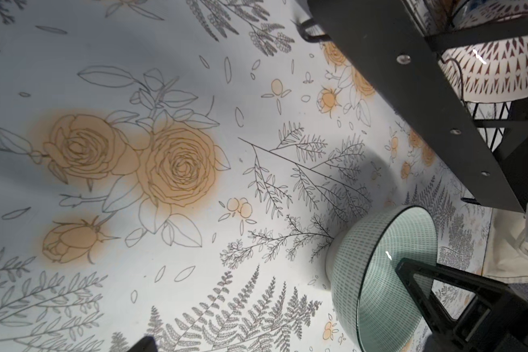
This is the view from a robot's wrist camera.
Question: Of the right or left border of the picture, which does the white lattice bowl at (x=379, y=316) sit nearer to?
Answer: Right

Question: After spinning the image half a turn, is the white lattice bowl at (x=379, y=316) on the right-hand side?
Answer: No

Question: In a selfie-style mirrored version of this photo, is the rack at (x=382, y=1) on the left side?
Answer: Yes

